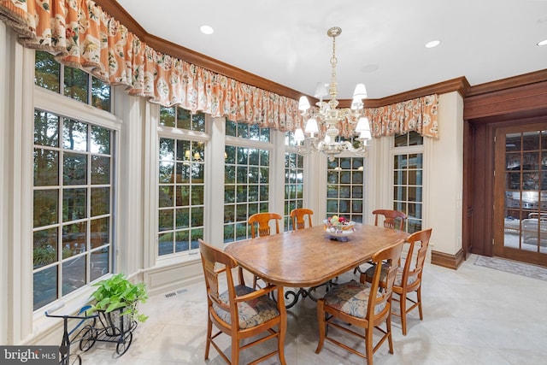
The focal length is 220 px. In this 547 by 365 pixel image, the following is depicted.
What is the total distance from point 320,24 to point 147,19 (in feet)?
5.57

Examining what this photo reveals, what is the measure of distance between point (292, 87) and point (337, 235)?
8.51 ft

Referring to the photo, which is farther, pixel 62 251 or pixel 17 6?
pixel 62 251

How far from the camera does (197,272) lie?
301 cm

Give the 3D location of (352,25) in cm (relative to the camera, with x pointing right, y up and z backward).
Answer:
(77, 153, -218)

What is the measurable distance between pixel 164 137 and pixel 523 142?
18.4 feet

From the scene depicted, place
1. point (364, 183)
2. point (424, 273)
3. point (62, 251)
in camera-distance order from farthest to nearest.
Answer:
point (364, 183)
point (424, 273)
point (62, 251)

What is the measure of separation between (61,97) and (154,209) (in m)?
1.34

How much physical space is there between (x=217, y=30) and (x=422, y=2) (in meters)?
1.90

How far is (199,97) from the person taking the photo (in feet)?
9.16

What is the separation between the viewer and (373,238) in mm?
2484

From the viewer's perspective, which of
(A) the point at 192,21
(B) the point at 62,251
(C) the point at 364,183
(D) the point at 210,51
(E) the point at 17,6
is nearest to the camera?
(E) the point at 17,6

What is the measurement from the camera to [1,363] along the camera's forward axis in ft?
4.39

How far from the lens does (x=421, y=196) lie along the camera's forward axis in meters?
3.93

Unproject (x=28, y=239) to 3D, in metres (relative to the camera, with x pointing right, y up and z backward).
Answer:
(-1.61, -0.38, -1.47)

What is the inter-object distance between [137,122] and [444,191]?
4.44 m

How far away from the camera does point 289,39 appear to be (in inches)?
95.9

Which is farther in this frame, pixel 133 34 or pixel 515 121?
pixel 515 121

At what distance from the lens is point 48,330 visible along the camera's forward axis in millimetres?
1623

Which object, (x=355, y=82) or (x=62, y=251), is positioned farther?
(x=355, y=82)

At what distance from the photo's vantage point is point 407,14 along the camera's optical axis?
2033mm

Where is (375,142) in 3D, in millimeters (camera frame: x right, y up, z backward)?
(2012, 791, -4402)

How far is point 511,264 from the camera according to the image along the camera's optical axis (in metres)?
3.68
